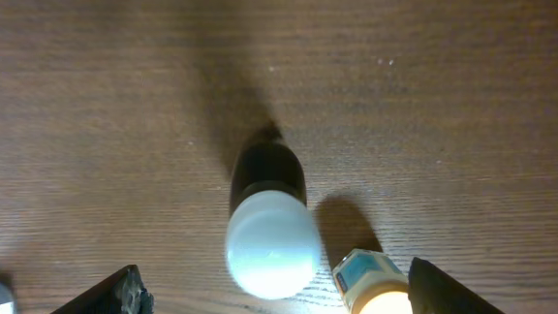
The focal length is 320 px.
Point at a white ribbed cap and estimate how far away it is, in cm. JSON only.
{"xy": [272, 235], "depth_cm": 9.5}
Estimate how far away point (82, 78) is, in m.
0.191
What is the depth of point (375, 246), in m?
0.220
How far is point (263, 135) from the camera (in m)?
0.201
